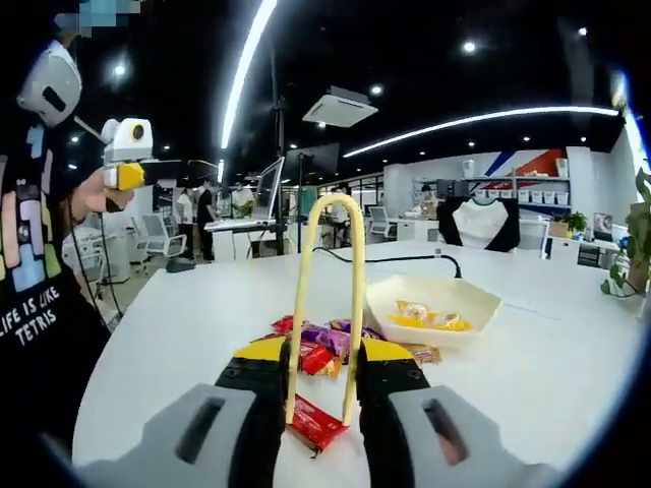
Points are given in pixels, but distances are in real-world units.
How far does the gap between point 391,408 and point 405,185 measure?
6.072 m

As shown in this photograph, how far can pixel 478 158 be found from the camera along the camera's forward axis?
3823 mm

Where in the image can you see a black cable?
(392, 259)

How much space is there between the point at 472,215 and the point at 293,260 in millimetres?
904

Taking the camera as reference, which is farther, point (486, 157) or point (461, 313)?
point (486, 157)

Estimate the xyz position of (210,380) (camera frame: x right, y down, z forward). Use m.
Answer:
(-0.105, 0.128, 0.147)

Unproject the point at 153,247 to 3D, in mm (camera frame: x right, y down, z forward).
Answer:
(-2257, 67, 2177)

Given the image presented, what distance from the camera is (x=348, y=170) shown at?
560.4 cm

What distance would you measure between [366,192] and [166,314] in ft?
19.296

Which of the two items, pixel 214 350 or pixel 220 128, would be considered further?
pixel 220 128

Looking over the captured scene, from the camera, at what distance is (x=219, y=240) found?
187.9cm

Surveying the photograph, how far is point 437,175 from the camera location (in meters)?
4.741

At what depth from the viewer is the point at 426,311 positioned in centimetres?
24.0

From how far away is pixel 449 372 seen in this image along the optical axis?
0.150 m

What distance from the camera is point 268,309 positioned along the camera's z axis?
31.5 centimetres

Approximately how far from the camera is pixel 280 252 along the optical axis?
0.960 m

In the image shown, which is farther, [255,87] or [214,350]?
[255,87]

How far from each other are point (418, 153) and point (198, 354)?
5.977m
